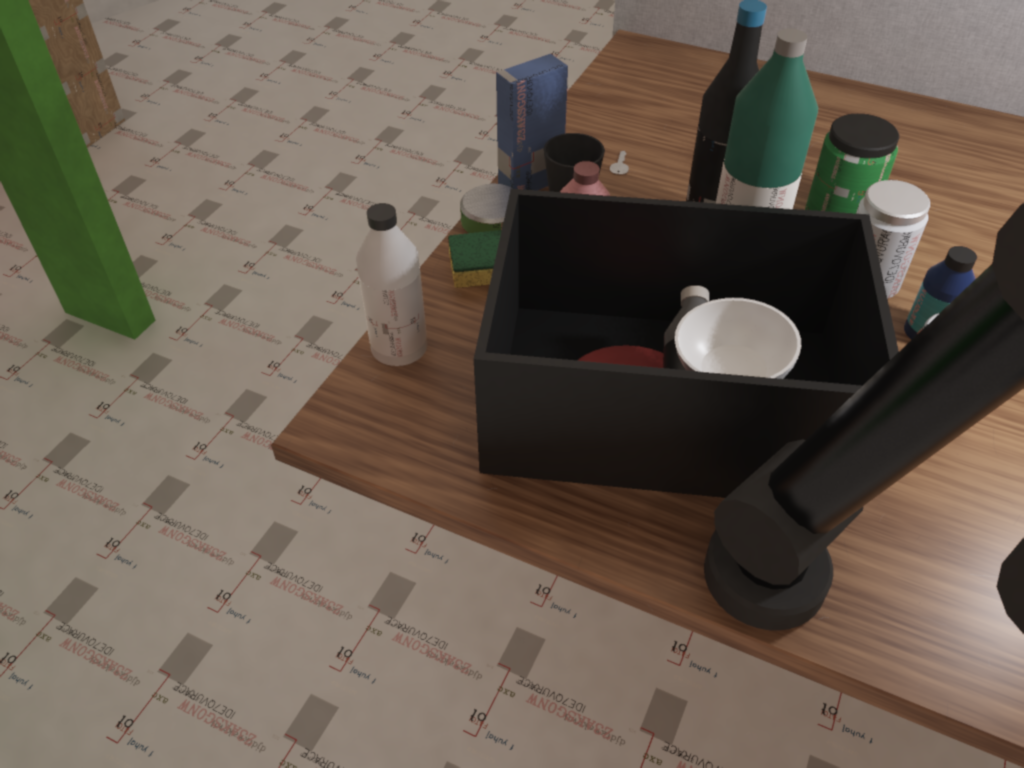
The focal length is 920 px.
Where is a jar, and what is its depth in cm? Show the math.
Pixel: (852, 162)
Edges: (819, 156), (888, 176)
Apparent span = √((888 − 819)² + (176 − 156)²) = 72 px
Real span ≈ 8.7 cm
Depth = focal length × real span / apparent span = 920 × 8.7 / 72 = 111.2 cm
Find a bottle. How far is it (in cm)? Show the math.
Pixel: (391, 290)
Edges: (361, 288), (420, 279)
Apparent span = √((420 − 361)² + (288 − 279)²) = 60 px
Real span ≈ 6.4 cm
Depth = focal length × real span / apparent span = 920 × 6.4 / 60 = 98.1 cm
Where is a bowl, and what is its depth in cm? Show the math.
Pixel: (738, 339)
Edges: (676, 331), (800, 342)
Apparent span = √((800 − 676)² + (342 − 331)²) = 124 px
Real span ≈ 11.9 cm
Depth = focal length × real span / apparent span = 920 × 11.9 / 124 = 88.3 cm
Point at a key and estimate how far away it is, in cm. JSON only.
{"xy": [619, 166], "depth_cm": 132.1}
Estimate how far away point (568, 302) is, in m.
1.104
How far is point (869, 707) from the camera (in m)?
1.530
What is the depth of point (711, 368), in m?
0.925
